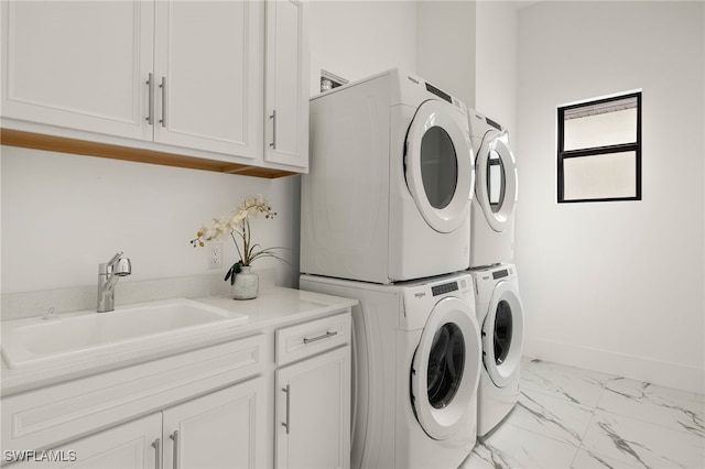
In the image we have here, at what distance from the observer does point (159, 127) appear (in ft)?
4.26

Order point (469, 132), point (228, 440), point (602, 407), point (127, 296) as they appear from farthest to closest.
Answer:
point (602, 407) > point (469, 132) > point (127, 296) > point (228, 440)

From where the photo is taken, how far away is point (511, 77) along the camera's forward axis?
349 centimetres

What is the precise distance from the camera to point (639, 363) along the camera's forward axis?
2996 mm

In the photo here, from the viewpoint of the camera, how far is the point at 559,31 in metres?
3.38

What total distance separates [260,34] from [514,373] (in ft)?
7.73

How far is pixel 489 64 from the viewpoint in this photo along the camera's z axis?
3.09 metres

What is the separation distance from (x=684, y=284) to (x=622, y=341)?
622 millimetres

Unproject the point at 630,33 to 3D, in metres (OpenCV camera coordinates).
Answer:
(2.22, -1.60, 3.03)

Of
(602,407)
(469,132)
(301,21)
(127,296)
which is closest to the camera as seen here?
(127,296)

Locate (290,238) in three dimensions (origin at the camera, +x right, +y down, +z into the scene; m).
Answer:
(-0.35, 0.02, 2.17)

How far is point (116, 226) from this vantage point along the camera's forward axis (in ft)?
4.90

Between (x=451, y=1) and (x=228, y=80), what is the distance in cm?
233

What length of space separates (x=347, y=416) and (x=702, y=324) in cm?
281

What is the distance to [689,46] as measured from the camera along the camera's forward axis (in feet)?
9.16

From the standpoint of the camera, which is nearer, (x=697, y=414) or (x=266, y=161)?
(x=266, y=161)

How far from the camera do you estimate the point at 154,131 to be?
1.29m

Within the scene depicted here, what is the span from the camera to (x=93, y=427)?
916mm

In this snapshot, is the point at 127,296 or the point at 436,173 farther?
the point at 436,173

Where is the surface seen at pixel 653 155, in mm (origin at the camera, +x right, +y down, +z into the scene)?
(2331, -609, 2941)

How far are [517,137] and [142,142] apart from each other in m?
3.31

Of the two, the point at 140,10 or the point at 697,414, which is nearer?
the point at 140,10

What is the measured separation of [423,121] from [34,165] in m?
1.48
